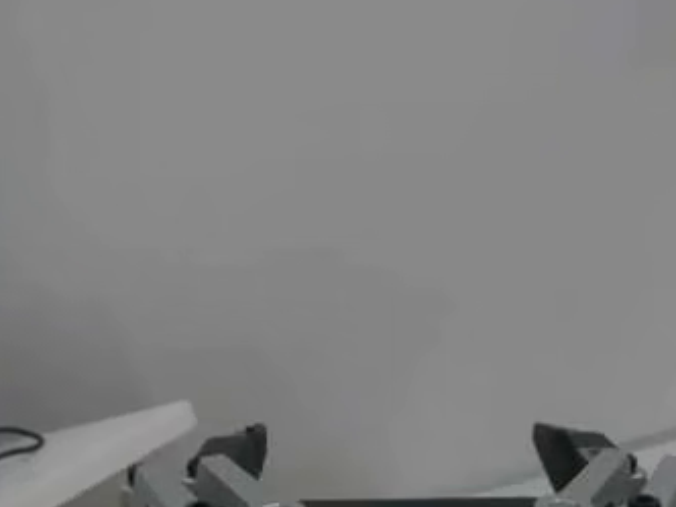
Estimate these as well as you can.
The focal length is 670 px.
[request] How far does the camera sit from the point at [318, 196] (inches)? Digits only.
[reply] 27.1
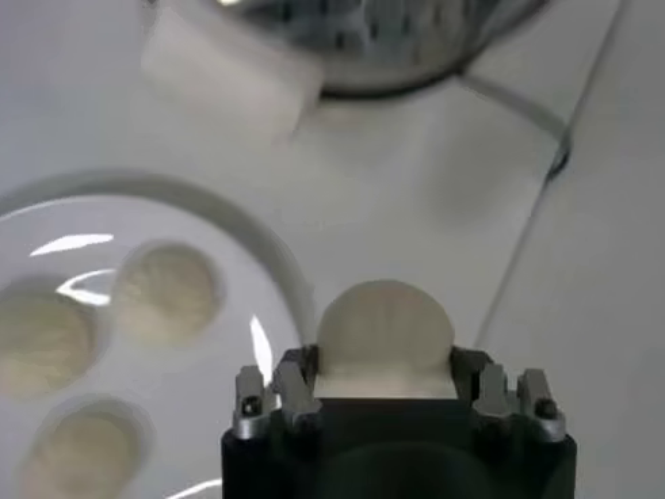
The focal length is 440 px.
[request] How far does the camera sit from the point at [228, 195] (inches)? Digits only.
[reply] 17.3
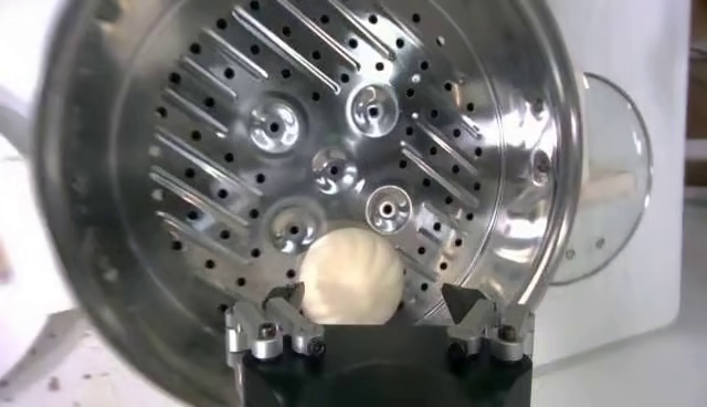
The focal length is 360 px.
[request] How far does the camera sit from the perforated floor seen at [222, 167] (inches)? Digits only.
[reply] 9.6
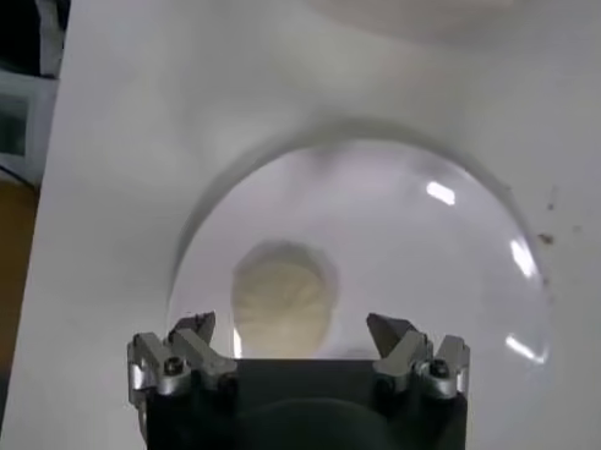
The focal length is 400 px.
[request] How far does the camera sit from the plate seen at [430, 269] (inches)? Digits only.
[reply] 14.1
